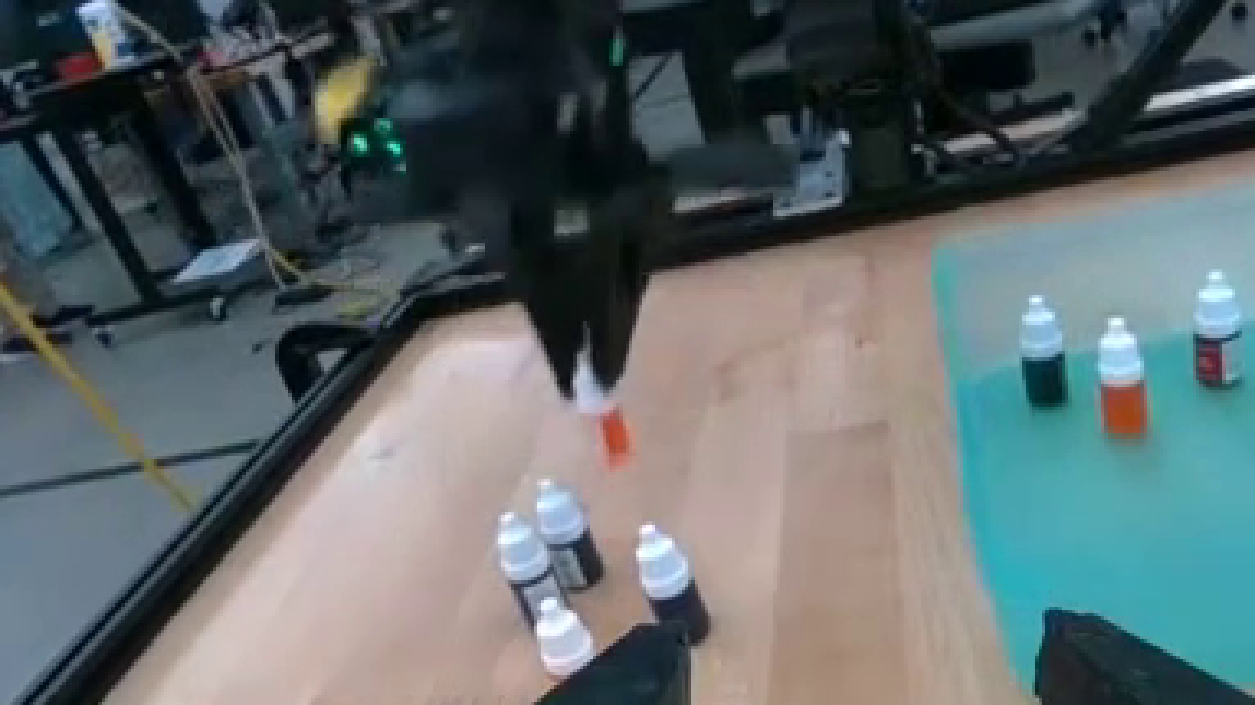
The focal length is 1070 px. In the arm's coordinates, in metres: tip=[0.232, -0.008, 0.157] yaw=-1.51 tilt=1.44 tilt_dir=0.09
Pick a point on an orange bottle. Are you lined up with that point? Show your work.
Orange bottle: at (1122, 375)
Where the gripper would land if lowered straight down: below the image
Gap right in the image ≈ 0.111 m
Gap up in the image ≈ 0.304 m
Image right, in the arm's axes = (cos(yaw), sin(yaw)) = (cos(-1.51), sin(-1.51)) = (0.061, -0.998)
Image up, in the arm's axes = (-sin(yaw), cos(yaw)) = (0.998, 0.061)
Move = gap right * image right + gap up * image up = 0.111 * (0.061, -0.998) + 0.304 * (0.998, 0.061) = (0.310, -0.092) m
Target = tip + move = (0.232, -0.008) + (0.310, -0.092) = (0.542, -0.100) m
Distance to move = sqrt(0.310^2 + (-0.092)^2) = 0.323 m
Lined up (within 0.02 m)? 0.323 >= 0.02, so no
